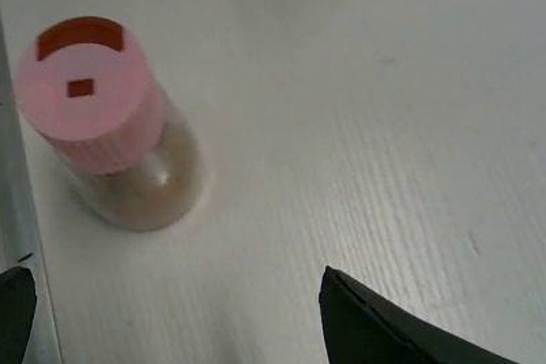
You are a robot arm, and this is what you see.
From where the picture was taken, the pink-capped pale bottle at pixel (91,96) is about 17.8 centimeters away.
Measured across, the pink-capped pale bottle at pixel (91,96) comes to 4.3 centimeters.
